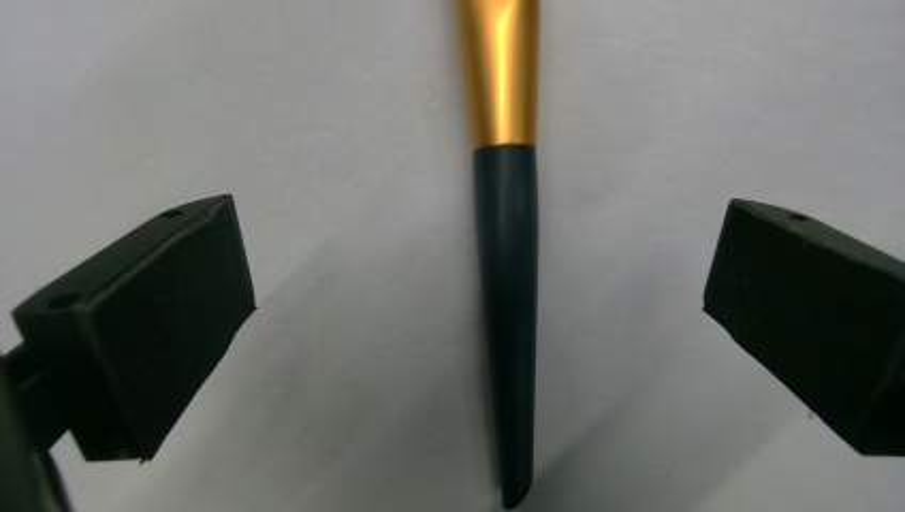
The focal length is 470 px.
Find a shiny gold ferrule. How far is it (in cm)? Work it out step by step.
Position in the image: (498, 22)
Endpoints: (466, 73), (536, 73)
Size in pixels = 536 - 466 = 70 px
Physical size: about 1.8 cm
Depth = focal length * physical size / size in pixels = 470 * 1.8 / 70 = 12.1 cm
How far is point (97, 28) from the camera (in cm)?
12.7
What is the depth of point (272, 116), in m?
0.130
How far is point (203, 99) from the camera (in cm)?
12.9
